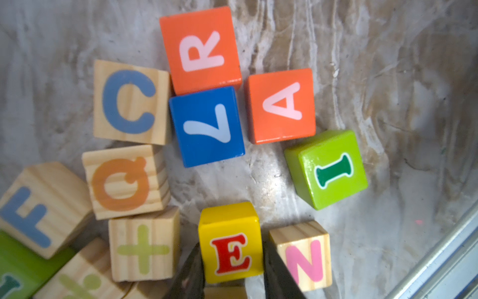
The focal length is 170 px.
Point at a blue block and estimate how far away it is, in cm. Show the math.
Location: (205, 114)
Endpoints: (176, 133), (239, 120)
Span in the image = √((239 - 176)² + (133 - 120)²) = 64 px
Physical span ≈ 2.8 cm
Depth = focal length · physical span / span in the image = 170 · 2.8 / 64 = 7.4 cm
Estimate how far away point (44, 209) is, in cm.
7.3
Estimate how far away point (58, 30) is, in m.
0.08
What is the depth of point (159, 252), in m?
0.08
